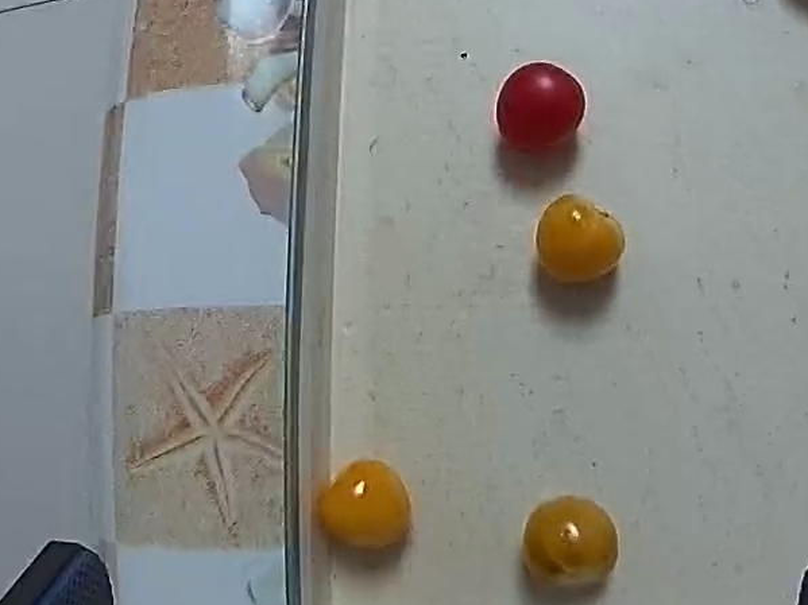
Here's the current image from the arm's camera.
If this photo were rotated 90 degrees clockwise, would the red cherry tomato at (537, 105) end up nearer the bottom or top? bottom
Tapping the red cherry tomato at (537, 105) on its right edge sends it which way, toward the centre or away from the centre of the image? toward the centre
